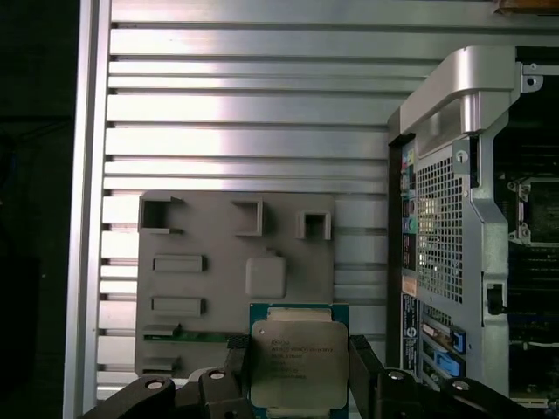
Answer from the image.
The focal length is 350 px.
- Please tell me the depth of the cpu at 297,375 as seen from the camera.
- Approximately 15.0cm
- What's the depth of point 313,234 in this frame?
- Approximately 37.9cm
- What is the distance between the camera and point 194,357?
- Approximately 38.1cm
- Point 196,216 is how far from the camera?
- Approximately 39.0cm
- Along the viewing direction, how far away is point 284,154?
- Approximately 39.8cm
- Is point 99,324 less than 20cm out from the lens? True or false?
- False
